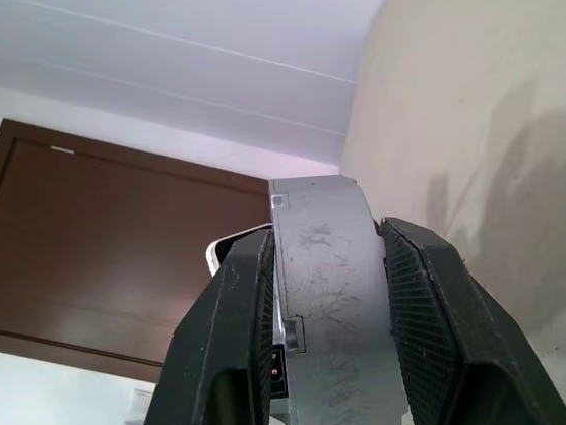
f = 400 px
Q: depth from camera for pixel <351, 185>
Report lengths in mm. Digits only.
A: 113
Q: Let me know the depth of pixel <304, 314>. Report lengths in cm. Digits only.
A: 9.1
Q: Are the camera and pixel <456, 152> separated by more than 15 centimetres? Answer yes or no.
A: yes
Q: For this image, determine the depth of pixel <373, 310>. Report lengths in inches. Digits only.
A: 3.6
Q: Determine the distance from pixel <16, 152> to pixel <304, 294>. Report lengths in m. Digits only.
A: 1.487
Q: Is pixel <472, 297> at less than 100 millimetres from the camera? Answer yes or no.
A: yes
